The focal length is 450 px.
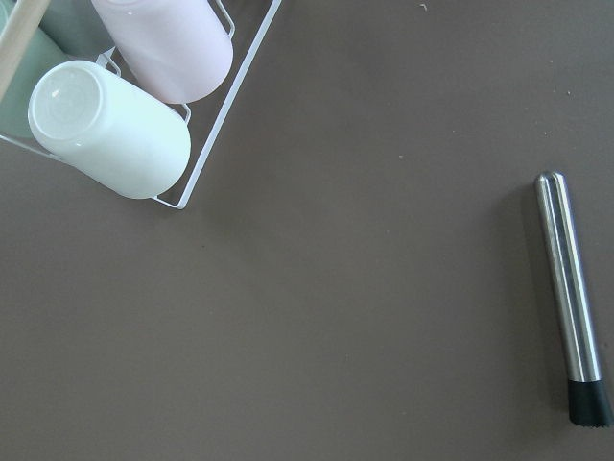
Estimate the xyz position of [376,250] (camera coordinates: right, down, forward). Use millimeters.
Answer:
(61, 15, 394)

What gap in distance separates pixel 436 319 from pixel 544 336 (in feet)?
0.300

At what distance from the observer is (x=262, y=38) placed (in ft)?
1.354

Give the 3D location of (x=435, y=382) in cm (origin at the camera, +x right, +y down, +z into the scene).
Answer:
(10.9, 12.8, 38.3)

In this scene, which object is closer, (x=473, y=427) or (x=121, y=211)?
(x=473, y=427)

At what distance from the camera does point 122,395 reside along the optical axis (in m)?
0.403

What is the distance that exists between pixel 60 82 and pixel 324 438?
13.17 inches

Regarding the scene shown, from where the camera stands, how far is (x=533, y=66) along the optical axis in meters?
0.393

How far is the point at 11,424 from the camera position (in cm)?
41.0

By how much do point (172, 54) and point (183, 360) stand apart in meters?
0.258

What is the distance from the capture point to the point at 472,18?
0.399 metres

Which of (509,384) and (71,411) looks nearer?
(509,384)

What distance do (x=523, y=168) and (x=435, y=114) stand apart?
0.294ft

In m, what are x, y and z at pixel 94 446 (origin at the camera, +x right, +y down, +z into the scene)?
(-0.193, 0.193, 0.402)

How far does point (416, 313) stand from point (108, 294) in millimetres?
279

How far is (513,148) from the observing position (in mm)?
390

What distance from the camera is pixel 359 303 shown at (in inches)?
15.45

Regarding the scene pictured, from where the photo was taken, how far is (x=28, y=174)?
0.423m

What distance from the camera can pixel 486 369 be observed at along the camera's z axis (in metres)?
0.381

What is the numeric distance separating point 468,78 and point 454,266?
0.168 meters

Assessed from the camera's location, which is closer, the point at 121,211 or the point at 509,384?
the point at 509,384
